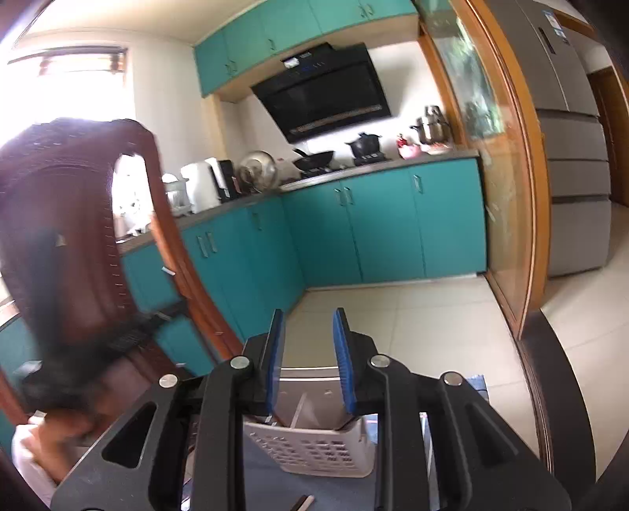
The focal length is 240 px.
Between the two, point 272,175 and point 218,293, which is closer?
point 218,293

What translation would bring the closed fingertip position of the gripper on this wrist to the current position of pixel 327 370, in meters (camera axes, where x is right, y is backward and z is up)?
(0.017, -0.120, -0.092)

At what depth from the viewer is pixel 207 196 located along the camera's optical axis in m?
1.081

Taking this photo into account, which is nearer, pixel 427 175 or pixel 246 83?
pixel 427 175

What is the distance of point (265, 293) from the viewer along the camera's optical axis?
1.322 m

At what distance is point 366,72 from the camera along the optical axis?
1265 mm

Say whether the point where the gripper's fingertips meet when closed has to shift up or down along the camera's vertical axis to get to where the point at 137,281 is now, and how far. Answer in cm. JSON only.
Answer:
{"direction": "down", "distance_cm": 5.3}

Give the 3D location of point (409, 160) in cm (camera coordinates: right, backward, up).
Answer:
(55.4, -120.3, 53.0)

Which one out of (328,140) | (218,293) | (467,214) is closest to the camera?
(218,293)

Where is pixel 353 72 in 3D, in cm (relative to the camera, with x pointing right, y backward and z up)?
(29.0, -128.2, 123.8)

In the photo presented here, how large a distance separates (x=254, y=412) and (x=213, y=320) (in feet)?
1.110

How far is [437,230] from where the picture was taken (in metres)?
1.300

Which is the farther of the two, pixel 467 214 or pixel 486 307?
pixel 467 214

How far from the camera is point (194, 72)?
1449mm

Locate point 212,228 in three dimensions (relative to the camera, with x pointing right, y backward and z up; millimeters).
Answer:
(-444, -1023, 118)

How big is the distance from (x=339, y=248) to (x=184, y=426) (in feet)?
5.078

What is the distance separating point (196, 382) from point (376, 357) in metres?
0.064

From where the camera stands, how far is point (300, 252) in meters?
1.691

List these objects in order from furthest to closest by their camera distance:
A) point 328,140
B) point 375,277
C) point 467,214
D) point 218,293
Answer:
point 328,140 → point 375,277 → point 467,214 → point 218,293

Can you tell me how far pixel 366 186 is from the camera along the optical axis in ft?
4.466

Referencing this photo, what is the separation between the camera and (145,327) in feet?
0.396

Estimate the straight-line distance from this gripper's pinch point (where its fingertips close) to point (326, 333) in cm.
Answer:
122.2

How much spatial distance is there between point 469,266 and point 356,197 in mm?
850

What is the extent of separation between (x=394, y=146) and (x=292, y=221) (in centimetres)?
95.4

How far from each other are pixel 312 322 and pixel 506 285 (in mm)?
1131

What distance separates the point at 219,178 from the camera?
1.134 metres

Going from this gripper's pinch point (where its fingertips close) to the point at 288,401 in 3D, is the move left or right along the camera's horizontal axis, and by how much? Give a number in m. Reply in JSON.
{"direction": "left", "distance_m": 0.029}
